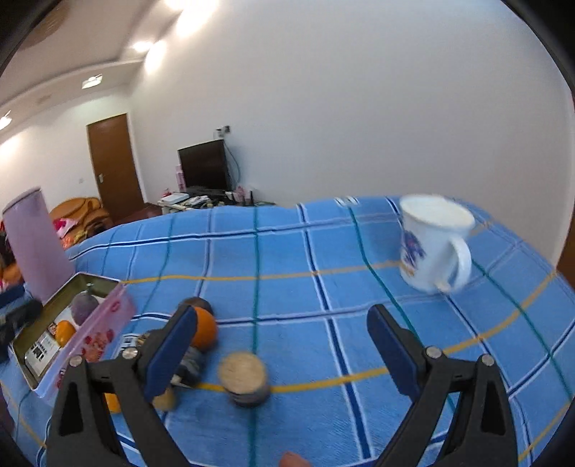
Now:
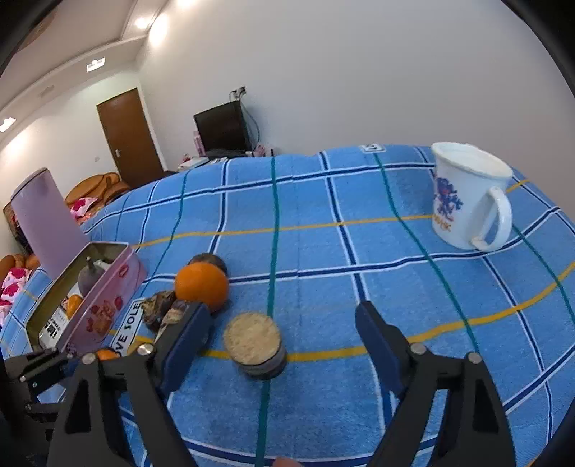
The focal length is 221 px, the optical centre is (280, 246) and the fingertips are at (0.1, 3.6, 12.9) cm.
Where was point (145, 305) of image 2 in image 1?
[139, 341]
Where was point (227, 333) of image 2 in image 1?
[218, 368]
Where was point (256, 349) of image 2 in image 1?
[246, 381]
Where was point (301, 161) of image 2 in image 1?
[281, 214]
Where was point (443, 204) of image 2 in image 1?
[408, 254]
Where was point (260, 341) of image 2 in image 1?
[250, 375]
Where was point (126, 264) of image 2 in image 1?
[118, 300]
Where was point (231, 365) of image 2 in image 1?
[222, 396]
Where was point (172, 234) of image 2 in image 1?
[159, 275]
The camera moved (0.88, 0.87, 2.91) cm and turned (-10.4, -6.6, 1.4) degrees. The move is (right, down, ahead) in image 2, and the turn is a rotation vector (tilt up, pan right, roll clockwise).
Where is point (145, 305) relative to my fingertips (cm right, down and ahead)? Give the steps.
Match in image 1: (139, 341)
Lens distortion: too large to triangulate
Depth by eye ~ 16.6 cm
Right of the camera ~ -12.2 cm
Down from the camera ~ 5.4 cm
From the fingertips = (right, down, depth) - fingertips = (-12.2, 5.4, 16.6) - (0.1, 3.6, 12.9) = (-12.3, 1.8, 3.7) cm
Is that point where the fingertips would close? no
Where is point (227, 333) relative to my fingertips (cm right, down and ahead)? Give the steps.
Match in image 1: (218, 368)
Lens distortion: too large to triangulate
Depth by eye ~ 12.7 cm
Right of the camera ~ -3.3 cm
Down from the camera ~ 5.4 cm
From the fingertips = (right, down, depth) - fingertips = (-3.3, 5.4, 12.7) - (0.1, 3.6, 12.9) = (-3.4, 1.8, -0.2) cm
Is that point where the fingertips would close? maybe
